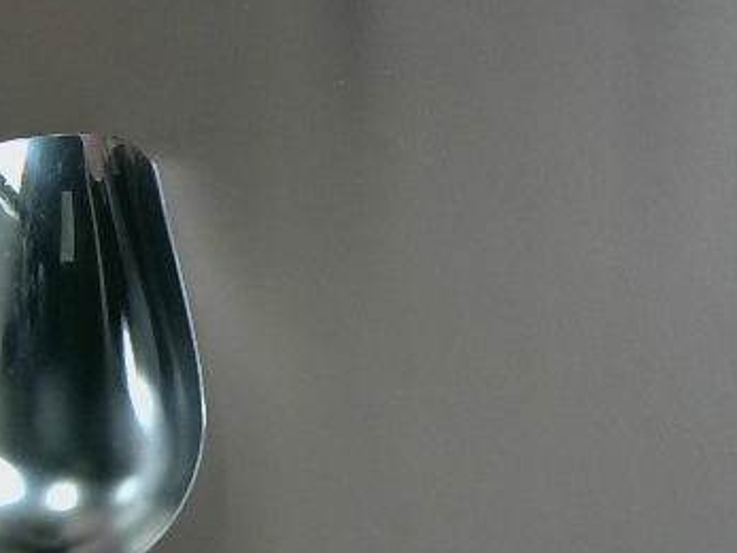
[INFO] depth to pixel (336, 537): 0.37 metres
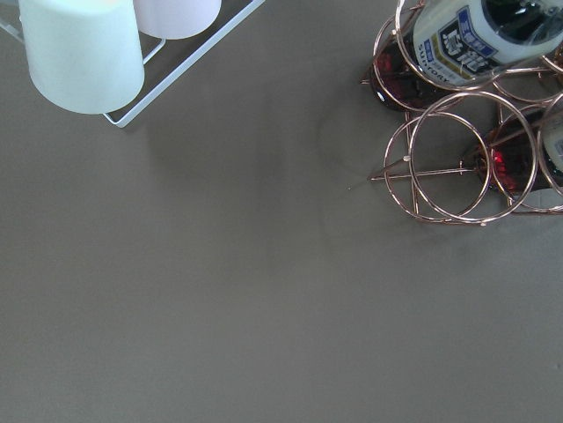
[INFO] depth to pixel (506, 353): 0.39 metres
